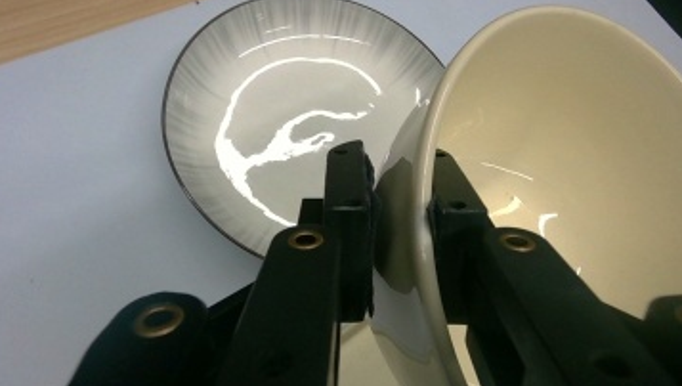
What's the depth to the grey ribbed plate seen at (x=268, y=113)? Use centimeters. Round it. 26
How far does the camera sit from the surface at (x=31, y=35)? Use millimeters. 273
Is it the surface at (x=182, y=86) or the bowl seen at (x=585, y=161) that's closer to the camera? bowl seen at (x=585, y=161)
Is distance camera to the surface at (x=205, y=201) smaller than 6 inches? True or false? False.
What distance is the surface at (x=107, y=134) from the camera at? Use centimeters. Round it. 24
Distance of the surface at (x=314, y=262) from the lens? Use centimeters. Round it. 7
